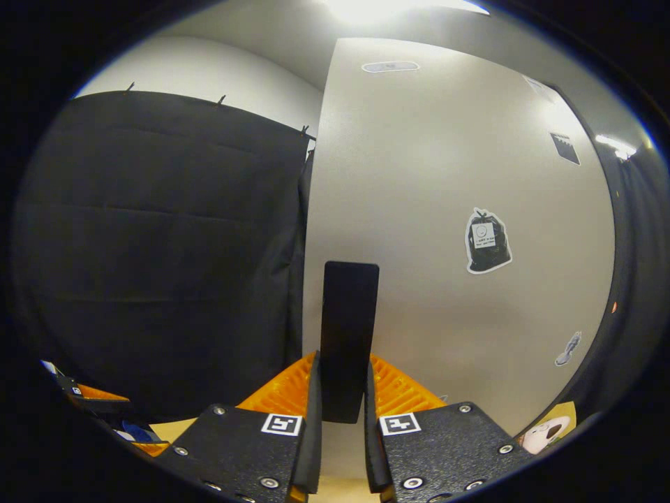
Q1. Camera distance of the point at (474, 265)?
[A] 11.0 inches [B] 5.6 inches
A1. [B]

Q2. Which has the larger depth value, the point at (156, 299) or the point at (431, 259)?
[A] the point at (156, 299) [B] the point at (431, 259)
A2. [A]

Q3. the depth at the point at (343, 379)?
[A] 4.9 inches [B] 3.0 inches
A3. [A]

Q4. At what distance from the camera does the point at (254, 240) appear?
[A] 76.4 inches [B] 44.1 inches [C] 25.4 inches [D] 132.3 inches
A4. [C]

